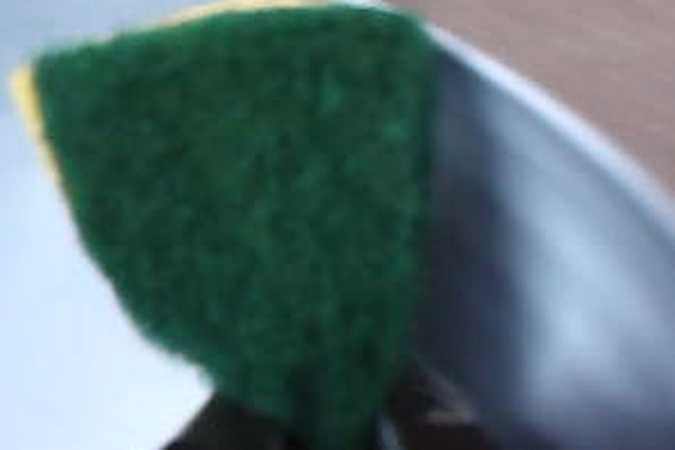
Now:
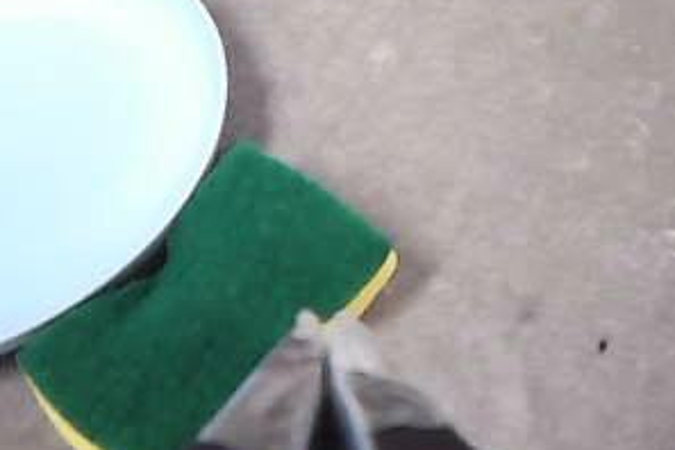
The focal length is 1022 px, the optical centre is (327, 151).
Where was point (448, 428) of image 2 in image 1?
on the gripper
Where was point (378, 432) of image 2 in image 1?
on the gripper
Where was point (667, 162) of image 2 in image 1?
out of view
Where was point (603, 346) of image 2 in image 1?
out of view
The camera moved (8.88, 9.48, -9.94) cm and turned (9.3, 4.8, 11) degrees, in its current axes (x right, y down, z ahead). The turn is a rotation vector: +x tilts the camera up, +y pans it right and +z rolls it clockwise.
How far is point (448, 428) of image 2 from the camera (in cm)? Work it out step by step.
Match in image 1: it moves with the camera, so can't triangulate
Depth ≈ 9.9 cm
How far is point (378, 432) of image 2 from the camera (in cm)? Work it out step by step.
Match in image 1: it moves with the camera, so can't triangulate
Depth ≈ 9.9 cm
